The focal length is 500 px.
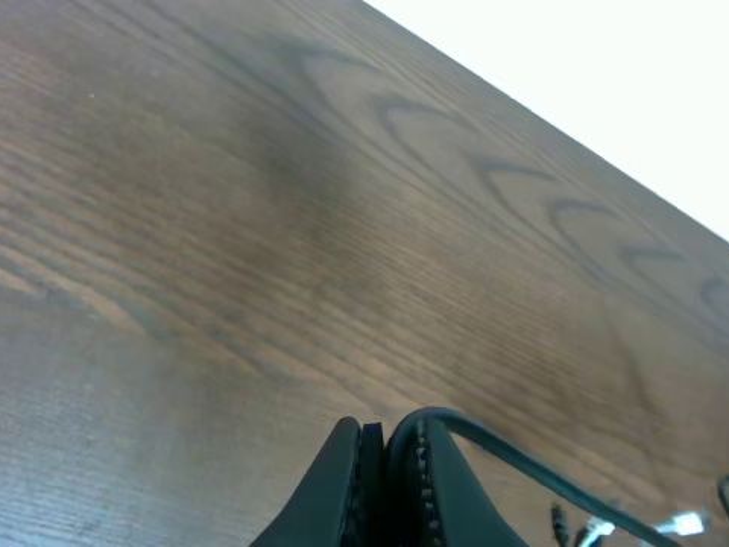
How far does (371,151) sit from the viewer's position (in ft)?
1.374

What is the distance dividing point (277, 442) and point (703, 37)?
460 mm

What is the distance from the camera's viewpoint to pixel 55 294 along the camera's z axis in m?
0.299

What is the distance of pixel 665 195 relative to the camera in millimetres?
574

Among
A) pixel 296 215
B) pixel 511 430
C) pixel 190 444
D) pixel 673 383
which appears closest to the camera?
pixel 190 444

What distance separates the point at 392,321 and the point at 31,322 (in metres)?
0.234

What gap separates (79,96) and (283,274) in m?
0.177

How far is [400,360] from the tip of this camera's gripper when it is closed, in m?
0.288

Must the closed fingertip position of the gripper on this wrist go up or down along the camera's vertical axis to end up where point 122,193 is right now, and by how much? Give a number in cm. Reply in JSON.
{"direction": "up", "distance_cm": 8.6}

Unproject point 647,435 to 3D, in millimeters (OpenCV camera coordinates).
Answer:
(281, 160, 471)

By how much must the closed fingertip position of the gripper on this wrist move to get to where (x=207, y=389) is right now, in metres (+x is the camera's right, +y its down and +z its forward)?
(-0.104, 0.040, 0.224)

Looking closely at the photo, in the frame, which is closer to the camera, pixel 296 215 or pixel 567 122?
pixel 296 215

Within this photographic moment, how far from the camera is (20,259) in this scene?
11.66 inches

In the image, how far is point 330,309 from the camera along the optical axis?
368mm

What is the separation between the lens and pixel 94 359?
0.299m

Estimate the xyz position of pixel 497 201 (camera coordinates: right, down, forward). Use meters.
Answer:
(0.127, -0.069, 0.464)

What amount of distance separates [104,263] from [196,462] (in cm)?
13.6

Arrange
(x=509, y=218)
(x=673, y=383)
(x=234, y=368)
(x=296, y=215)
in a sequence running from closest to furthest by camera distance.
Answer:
(x=234, y=368)
(x=296, y=215)
(x=509, y=218)
(x=673, y=383)

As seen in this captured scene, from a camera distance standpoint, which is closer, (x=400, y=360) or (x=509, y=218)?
(x=400, y=360)

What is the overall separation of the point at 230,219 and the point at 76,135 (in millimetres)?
108

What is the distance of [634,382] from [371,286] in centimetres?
30.0

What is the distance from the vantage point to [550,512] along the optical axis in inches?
15.81

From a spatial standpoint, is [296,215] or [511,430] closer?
[296,215]

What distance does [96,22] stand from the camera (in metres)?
0.351

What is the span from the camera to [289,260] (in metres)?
0.364

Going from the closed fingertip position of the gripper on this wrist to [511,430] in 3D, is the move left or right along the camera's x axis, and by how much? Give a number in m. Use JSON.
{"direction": "right", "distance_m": 0.119}

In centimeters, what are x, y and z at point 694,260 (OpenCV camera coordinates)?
(40.3, -1.6, 57.7)
